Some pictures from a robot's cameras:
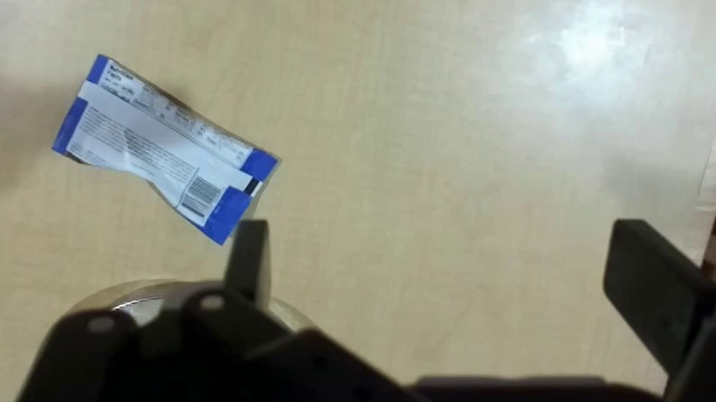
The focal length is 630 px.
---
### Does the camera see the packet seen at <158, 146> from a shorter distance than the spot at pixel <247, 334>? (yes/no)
No

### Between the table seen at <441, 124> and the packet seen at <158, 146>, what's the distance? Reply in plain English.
That's roughly 7.6 in.

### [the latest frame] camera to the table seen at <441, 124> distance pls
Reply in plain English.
Somewhere near 17.4 in.

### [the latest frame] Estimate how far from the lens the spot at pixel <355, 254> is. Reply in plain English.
Its depth is about 18.2 in.

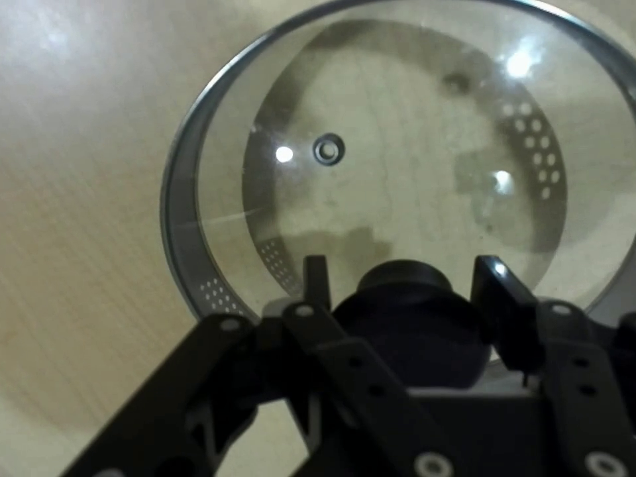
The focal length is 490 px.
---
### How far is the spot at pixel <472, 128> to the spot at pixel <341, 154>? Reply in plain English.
About 2.3 in apart.

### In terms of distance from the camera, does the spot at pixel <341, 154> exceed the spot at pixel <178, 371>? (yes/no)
Yes

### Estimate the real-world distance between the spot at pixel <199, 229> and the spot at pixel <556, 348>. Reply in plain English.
I get 6.9 in.

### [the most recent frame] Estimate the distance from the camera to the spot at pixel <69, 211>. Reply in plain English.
It's 10.8 in away.

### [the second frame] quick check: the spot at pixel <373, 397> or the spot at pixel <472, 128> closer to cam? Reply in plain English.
The spot at pixel <373, 397>, by the look of it.

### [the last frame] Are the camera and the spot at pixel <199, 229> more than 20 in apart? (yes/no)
No

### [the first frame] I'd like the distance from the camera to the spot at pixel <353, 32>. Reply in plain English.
It's 16.5 in away.

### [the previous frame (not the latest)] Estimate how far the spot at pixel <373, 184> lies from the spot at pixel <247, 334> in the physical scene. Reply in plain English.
That's roughly 13.6 in.

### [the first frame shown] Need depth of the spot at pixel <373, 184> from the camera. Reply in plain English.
Around 17.7 in.

